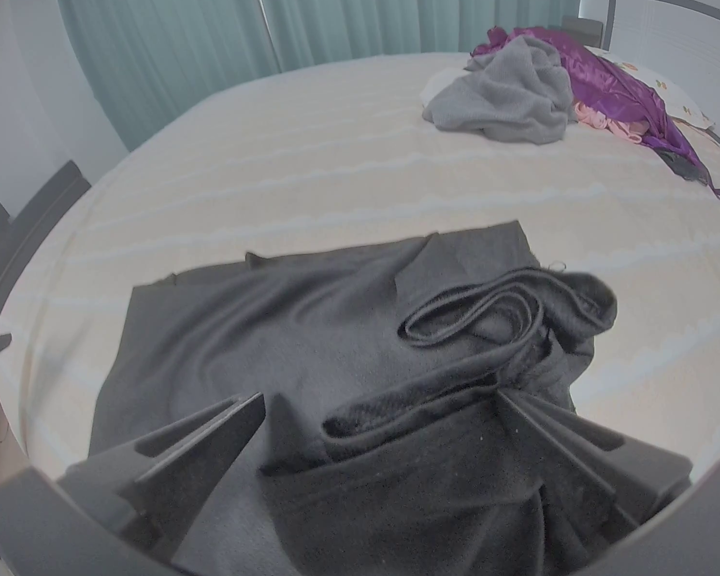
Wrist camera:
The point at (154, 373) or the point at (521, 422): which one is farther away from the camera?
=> The point at (154, 373).
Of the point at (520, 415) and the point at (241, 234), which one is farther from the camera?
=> The point at (241, 234).
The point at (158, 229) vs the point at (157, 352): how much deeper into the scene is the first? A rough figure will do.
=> Around 5 inches.
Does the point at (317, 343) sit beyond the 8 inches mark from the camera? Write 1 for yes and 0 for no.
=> 0
